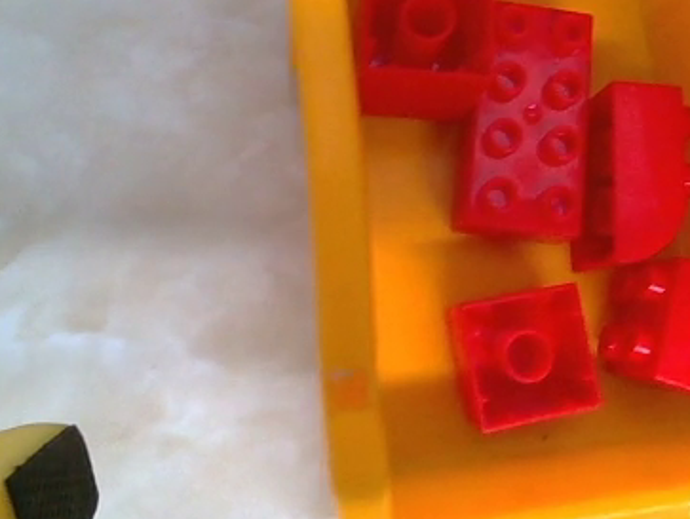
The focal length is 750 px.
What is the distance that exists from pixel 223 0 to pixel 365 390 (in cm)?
13.6

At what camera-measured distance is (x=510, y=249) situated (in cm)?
21.3

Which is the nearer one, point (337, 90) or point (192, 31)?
point (337, 90)

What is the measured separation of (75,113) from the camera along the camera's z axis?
0.21 m

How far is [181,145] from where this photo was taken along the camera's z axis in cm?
21.3

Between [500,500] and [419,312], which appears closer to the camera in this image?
[500,500]

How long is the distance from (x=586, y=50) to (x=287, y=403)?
12.7 cm

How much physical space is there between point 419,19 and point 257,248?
0.08 metres

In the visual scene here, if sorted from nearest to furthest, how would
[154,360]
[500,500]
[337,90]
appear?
[337,90] < [500,500] < [154,360]

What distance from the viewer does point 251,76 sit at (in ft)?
0.71

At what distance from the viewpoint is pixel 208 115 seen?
0.21m

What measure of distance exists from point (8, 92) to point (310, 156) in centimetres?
12.0

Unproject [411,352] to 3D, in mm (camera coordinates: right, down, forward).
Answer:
(19, 26, 210)

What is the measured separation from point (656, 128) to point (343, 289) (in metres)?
0.10

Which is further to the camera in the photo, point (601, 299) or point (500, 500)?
point (601, 299)

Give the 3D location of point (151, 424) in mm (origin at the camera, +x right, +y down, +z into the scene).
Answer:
(-51, 44, 206)

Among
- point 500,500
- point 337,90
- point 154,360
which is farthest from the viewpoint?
point 154,360

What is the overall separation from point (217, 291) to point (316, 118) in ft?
0.28

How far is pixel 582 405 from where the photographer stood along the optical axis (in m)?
0.19

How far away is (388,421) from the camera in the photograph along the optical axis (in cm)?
20.8

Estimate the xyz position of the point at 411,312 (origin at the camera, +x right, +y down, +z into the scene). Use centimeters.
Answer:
(1.9, 1.5, 21.1)

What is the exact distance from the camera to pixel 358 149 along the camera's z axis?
137 mm

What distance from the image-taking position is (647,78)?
218 mm
